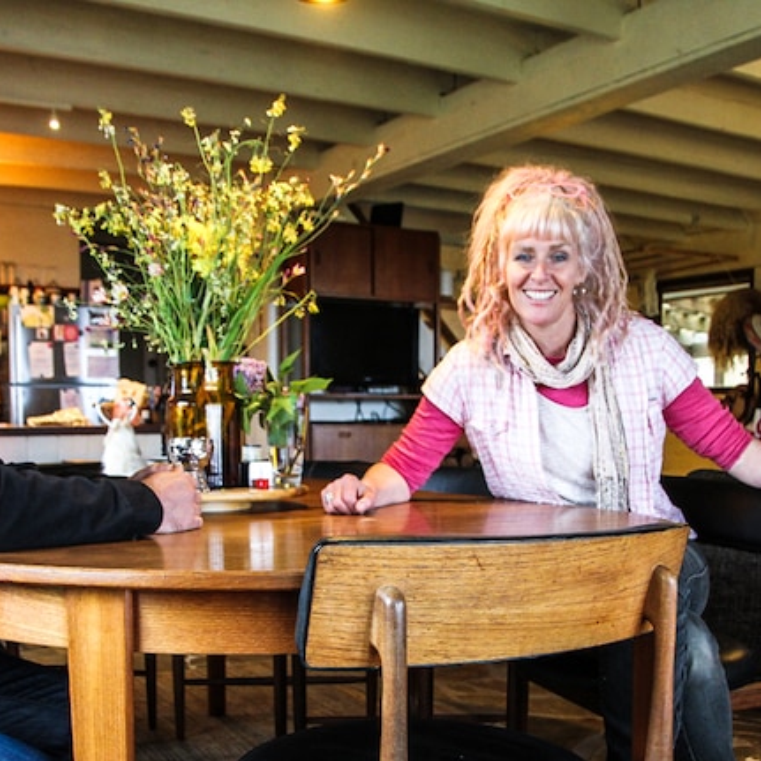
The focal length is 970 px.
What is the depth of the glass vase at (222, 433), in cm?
206.8
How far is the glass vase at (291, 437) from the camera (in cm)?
224.4
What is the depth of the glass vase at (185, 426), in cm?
202.9
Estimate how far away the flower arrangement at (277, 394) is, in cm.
215.0
